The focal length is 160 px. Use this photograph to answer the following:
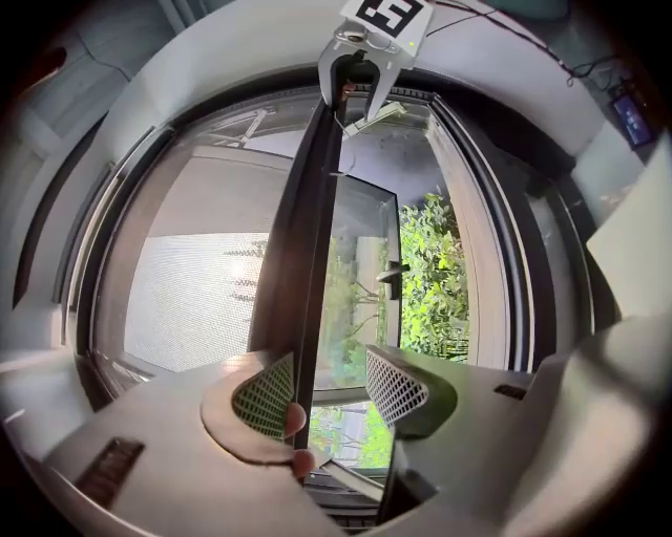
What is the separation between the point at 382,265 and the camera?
0.51 metres

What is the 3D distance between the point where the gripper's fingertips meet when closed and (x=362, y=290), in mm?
363

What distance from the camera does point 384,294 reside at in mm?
482

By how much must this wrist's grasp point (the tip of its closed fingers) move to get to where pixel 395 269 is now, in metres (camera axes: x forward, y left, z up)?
(0.355, -0.175, 0.052)

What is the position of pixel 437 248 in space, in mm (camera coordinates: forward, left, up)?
(469, -337, 68)

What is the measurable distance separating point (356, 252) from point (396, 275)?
0.14 m

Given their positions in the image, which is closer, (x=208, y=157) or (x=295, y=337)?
(x=295, y=337)

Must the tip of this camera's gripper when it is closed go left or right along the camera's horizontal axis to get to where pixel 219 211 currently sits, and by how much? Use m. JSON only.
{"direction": "left", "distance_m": 0.325}

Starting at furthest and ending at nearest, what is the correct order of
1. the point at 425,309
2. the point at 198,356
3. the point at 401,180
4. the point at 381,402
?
the point at 401,180
the point at 425,309
the point at 198,356
the point at 381,402

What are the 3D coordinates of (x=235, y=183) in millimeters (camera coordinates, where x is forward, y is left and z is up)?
(410, 304, 264)

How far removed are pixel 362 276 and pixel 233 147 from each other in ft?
1.90

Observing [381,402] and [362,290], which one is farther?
[362,290]

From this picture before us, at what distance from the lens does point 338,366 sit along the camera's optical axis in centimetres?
38.5

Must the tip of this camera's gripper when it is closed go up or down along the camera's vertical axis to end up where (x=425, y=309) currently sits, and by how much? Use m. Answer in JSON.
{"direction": "down", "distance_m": 0.086}

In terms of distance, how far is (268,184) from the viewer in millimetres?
447

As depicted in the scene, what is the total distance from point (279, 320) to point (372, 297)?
399 mm

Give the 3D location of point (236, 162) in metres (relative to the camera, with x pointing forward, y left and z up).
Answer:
(0.424, 0.326, 0.357)

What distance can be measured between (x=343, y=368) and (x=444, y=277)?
0.40 m

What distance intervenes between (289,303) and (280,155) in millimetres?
510

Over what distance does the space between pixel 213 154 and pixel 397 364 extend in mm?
686

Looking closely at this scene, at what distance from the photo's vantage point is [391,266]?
479 millimetres

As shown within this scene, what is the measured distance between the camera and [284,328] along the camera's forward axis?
0.10 m

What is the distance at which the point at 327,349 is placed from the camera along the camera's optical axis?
38.7cm

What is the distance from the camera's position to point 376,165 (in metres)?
0.53

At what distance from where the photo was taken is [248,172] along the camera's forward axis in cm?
43.3

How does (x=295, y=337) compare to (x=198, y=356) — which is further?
(x=198, y=356)

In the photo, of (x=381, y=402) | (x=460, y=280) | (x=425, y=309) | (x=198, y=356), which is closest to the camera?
(x=381, y=402)
